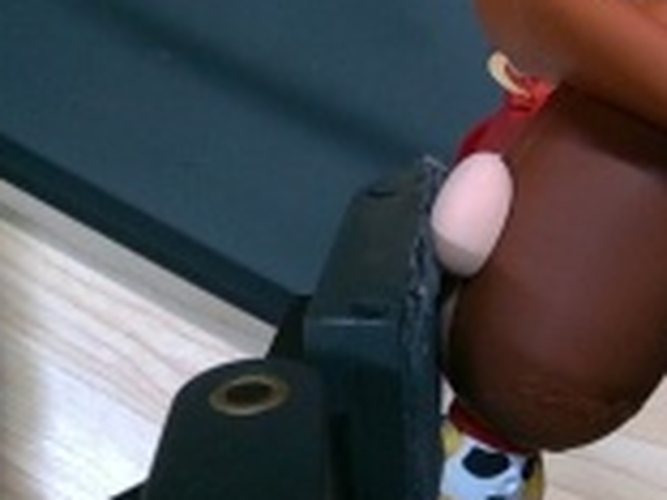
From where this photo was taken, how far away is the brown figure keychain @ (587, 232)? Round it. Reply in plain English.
Around 0.09 m.
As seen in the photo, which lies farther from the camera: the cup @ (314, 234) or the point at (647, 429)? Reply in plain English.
This photo doesn't show any cup.
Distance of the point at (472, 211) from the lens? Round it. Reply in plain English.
The depth is 0.09 m.
